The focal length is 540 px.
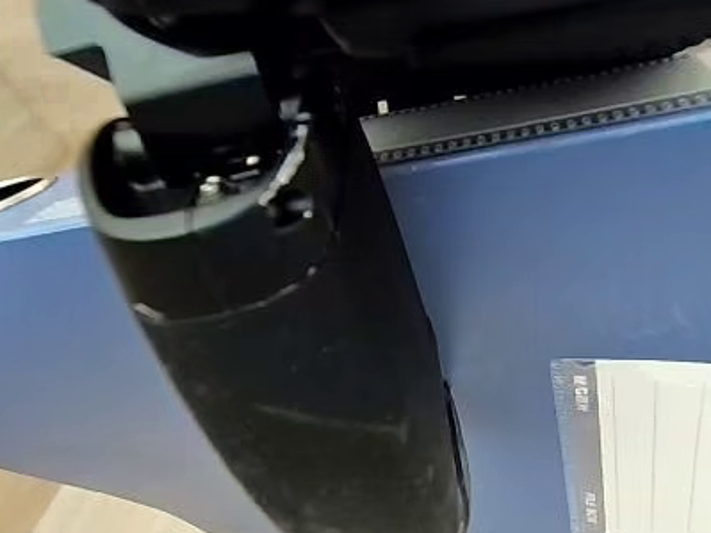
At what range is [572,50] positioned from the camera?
60mm

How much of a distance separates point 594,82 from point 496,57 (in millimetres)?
16

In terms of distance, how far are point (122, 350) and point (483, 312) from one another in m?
0.093

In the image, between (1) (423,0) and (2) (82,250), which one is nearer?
(1) (423,0)

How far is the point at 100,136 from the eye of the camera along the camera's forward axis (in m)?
0.067

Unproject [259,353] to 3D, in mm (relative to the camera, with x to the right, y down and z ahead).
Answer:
(-11, 10, 67)

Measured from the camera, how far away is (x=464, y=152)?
0.069 meters

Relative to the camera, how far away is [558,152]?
0.211 feet

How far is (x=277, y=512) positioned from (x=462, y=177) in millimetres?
61

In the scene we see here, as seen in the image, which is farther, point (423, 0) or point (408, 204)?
point (408, 204)

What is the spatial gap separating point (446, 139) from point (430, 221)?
12mm

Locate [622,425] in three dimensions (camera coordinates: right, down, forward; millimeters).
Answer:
(51, 30, 98)

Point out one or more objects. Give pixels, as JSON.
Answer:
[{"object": "blue folder", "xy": [670, 234]}]

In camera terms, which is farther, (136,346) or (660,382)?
(136,346)

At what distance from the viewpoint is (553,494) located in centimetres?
12.2

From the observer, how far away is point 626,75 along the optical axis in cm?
6.6

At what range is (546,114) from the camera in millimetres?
67

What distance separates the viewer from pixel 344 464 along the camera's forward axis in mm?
81
